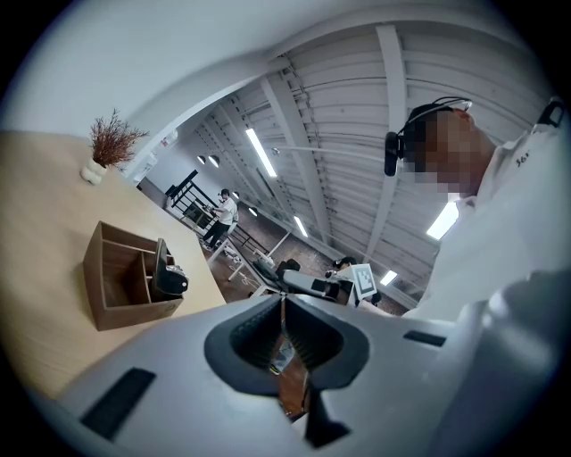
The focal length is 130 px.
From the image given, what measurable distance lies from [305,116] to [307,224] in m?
3.184

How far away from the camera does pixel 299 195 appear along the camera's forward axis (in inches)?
150.89

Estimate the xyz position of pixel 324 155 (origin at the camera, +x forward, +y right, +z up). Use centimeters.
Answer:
(205.5, 66.6, 123.3)

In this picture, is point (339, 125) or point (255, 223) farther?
point (255, 223)

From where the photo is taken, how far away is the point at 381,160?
1107 mm

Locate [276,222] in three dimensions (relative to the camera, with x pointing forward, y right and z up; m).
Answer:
(4.791, -0.309, 0.220)

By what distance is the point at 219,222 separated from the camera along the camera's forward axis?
3.030 m

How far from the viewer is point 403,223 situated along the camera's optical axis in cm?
184.5

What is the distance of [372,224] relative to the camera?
8.416 ft

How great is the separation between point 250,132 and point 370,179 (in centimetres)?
208.3

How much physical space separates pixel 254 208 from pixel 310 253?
253.1 cm

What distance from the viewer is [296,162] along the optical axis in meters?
2.199

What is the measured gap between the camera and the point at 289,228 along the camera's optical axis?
15.302 feet

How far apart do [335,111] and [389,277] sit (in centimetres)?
318.8

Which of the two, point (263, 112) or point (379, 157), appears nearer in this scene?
point (379, 157)

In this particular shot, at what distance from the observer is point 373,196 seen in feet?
6.577

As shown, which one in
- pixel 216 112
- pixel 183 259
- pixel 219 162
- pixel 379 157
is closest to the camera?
pixel 183 259

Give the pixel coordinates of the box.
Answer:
(124, 284)
